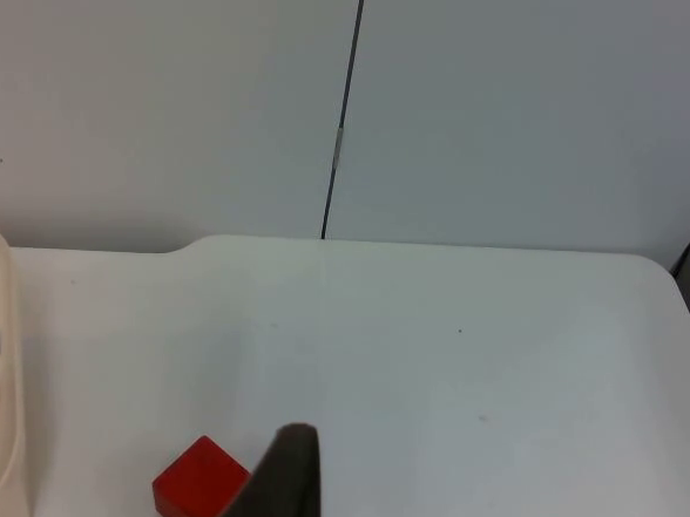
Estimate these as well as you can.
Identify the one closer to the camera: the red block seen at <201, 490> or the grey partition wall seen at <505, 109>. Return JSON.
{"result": "red block"}
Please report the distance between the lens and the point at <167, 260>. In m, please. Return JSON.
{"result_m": 0.686}
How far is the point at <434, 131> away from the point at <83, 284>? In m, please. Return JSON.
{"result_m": 0.345}
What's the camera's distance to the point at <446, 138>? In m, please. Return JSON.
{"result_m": 0.646}
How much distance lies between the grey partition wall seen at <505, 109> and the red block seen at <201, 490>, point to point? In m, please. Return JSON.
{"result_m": 0.398}
